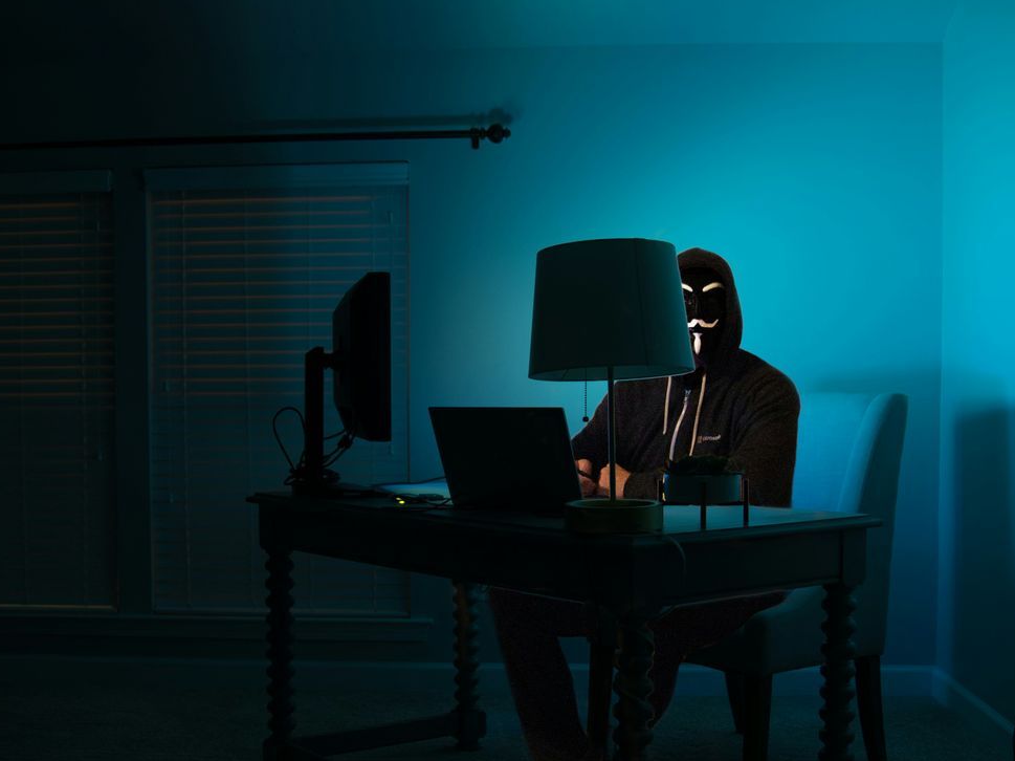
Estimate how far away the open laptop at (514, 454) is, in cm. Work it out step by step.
Edge pixels: (440, 460), (573, 460)
Actual size ≈ 26.4 cm
Size in the image = 573 − 440 = 133 px
Focal length ≈ 1110 px
Distance = focal length × actual size ÷ size in the image = 1110 × 26.4 ÷ 133 = 220.3 cm
